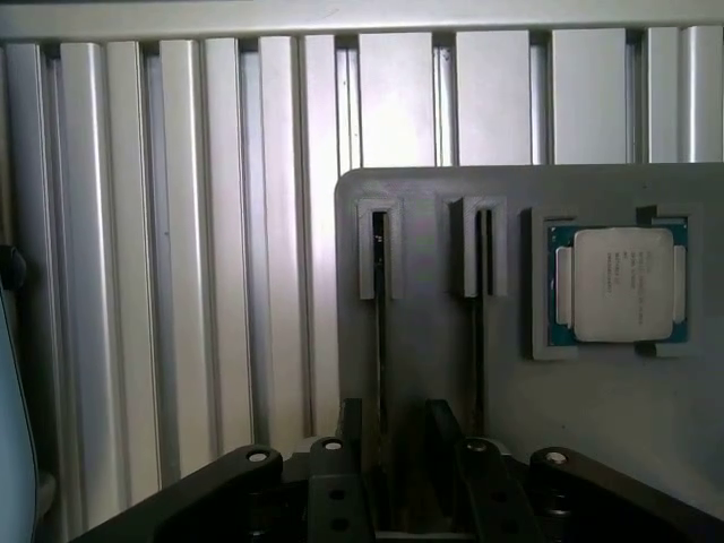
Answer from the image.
Q: depth of the grey holder seen at (430, 225)
A: approx. 176mm
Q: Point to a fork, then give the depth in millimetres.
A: not in the image
